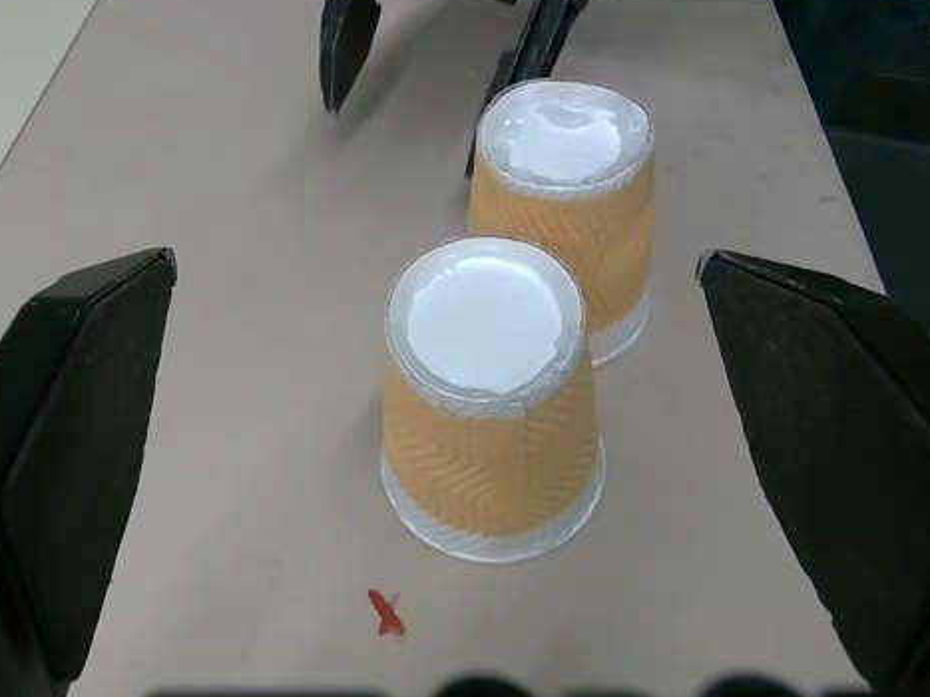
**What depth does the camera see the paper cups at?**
The estimated depth of the paper cups from the camera is 18.7 centimetres.

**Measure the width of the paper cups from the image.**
The width of the paper cups is 5.8 centimetres.

